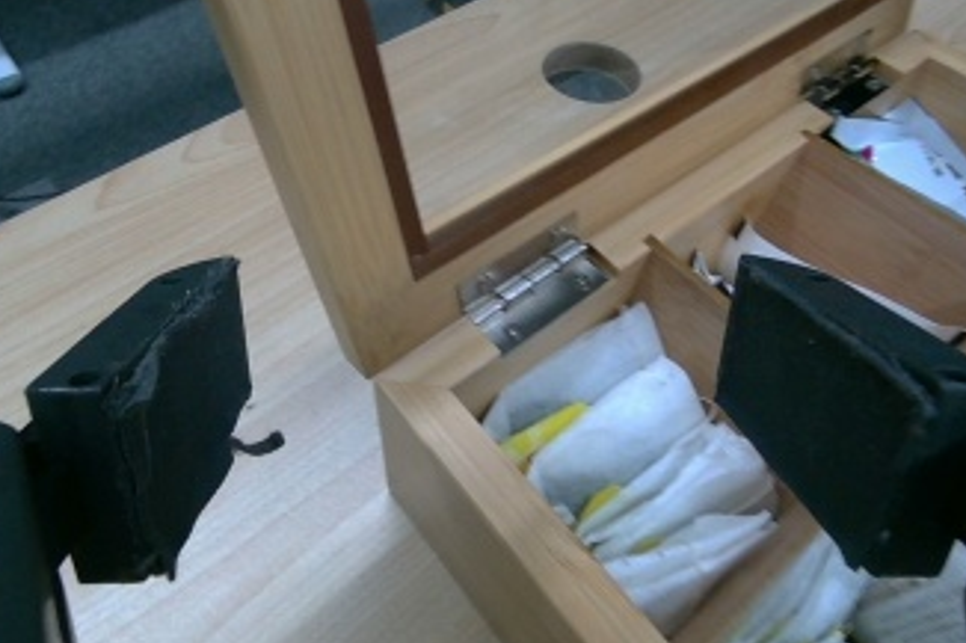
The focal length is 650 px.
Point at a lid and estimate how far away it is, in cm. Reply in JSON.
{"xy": [442, 140], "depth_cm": 29.5}
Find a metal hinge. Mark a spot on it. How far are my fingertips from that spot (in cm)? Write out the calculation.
Where the fingertips would meet: at (498, 322), depth ≈ 11.2 cm
Metal hinge: at (517, 297), depth ≈ 15.5 cm
Ahead = object depth − fingertip depth = 15.5 − 11.2 = 4.3 cm
Right of the fingertips ≈ 0.8 cm
Down from the fingertips ≈ -0.5 cm
Straight-line distance = √(ahead² + right² + down²) = √(4.3² + 0.8² + (-0.5)²) = 4.4 cm
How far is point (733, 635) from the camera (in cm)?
13.0
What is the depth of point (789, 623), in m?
0.13
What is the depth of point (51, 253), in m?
0.25
